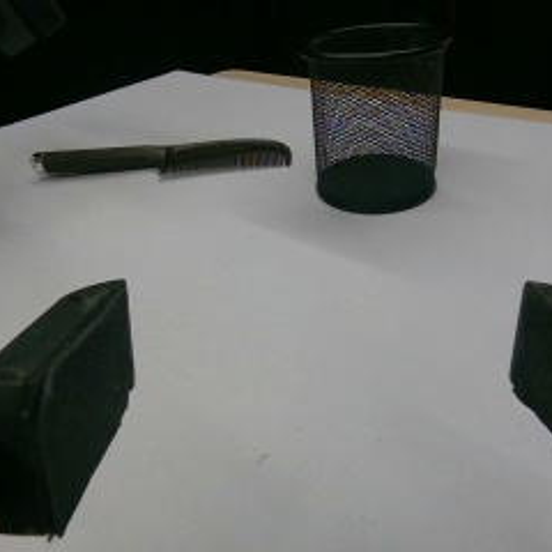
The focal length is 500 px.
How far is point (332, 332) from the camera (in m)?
0.238
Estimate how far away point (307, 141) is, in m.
0.439
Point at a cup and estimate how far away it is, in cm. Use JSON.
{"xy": [373, 63], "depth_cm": 26.5}
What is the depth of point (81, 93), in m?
1.302
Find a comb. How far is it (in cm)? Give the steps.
Position in the image: (249, 152)
Edge pixels: (33, 167), (288, 150)
Apparent size = sqrt((288 - 33)^2 + (167 - 150)^2) = 256 px
Actual size ≈ 21.5 cm
Depth = focal length * actual size / apparent size = 500 * 21.5 / 256 = 42.0 cm
